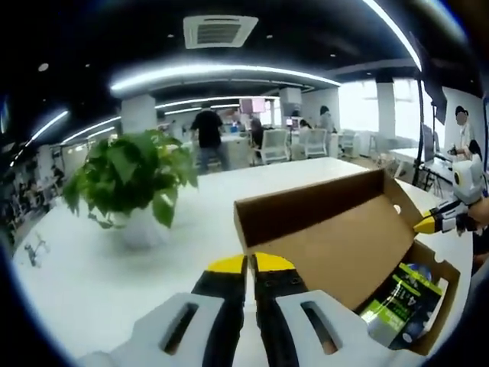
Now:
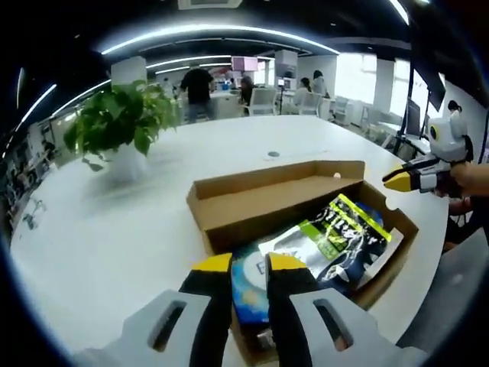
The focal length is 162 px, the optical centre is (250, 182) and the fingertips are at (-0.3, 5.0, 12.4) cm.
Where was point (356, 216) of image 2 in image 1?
[415, 282]
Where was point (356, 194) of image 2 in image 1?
[408, 255]
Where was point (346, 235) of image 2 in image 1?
[409, 304]
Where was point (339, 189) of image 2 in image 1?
[400, 260]
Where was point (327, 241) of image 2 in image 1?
[394, 315]
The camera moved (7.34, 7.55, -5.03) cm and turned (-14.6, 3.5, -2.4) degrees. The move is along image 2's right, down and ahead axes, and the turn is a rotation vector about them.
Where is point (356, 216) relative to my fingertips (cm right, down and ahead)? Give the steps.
Same point in image 1: (415, 282)
Lens distortion: too large to triangulate
Estimated depth: about 20.2 cm
Right of the camera: about 16.0 cm
Down from the camera: about 5.2 cm
From the fingertips = (right, down, depth) - fingertips = (16.0, 5.2, 20.2) - (-0.3, 5.0, 12.4) = (16.3, 0.2, 7.8) cm
Between the fingers? no
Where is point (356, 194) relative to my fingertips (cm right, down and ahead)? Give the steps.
Same point in image 1: (408, 255)
Lens distortion: too large to triangulate
Estimated depth: about 26.4 cm
Right of the camera: about 20.5 cm
Down from the camera: about 2.4 cm
From the fingertips = (right, down, depth) - fingertips = (20.5, 2.4, 26.4) - (-0.3, 5.0, 12.4) = (20.8, -2.6, 14.0) cm
Between the fingers? no
